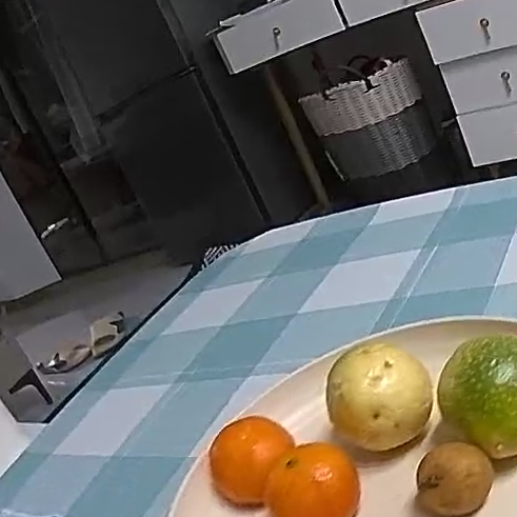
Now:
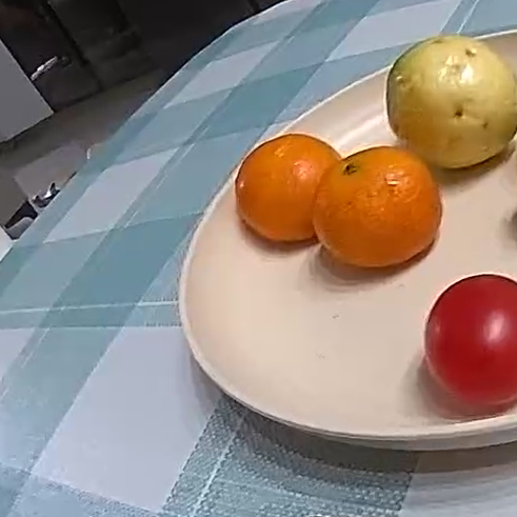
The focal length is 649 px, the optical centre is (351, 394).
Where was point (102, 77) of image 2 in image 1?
[107, 249]
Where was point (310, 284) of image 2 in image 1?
out of view
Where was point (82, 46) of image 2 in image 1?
[90, 214]
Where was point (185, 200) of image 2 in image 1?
[174, 440]
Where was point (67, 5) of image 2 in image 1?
[79, 172]
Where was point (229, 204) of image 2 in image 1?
[204, 467]
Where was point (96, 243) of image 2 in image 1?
[98, 466]
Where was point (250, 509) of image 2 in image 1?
out of view
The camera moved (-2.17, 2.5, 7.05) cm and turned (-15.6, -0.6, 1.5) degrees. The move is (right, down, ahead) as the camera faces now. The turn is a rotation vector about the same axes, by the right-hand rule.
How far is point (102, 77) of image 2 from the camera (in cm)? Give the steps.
Match in image 1: (107, 249)
Lens distortion: too large to triangulate
Depth: about 230.4 cm
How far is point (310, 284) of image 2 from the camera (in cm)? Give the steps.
Match in image 1: out of view, so can't triangulate
Depth: about 21.5 cm
